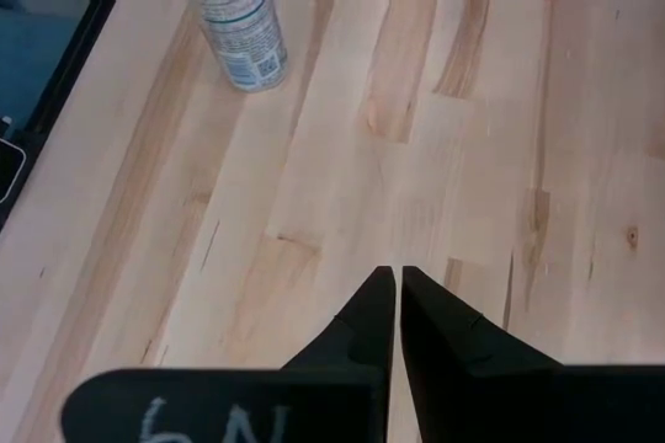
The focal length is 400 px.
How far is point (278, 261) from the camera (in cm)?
28.1
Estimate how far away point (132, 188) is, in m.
0.296
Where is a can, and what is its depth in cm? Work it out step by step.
Position in the image: (239, 20)
Edge pixels: (213, 49), (280, 32)
Size in the image = √((280 - 213)² + (49 - 32)²) = 69 px
Physical size ≈ 4.7 cm
Distance from the camera = focal length × physical size / size in the image = 400 × 4.7 / 69 = 27.2 cm
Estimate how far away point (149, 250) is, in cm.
28.3
